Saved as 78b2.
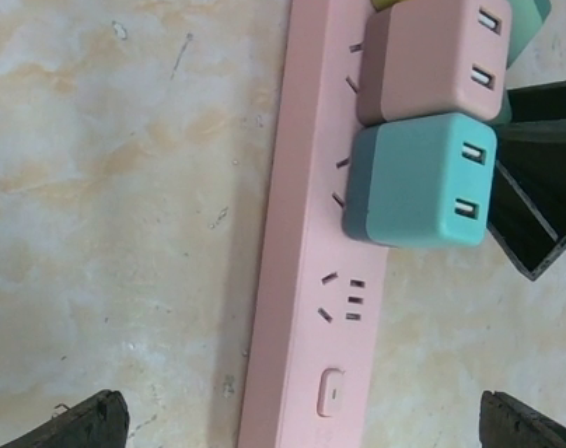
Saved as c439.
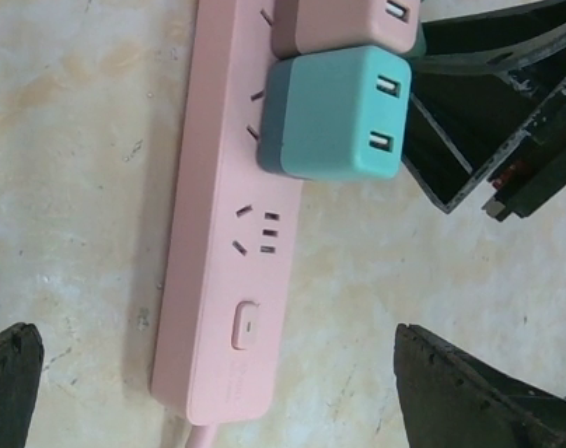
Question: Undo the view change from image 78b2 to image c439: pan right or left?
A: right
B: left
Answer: B

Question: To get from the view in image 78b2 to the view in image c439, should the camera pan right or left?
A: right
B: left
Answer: A

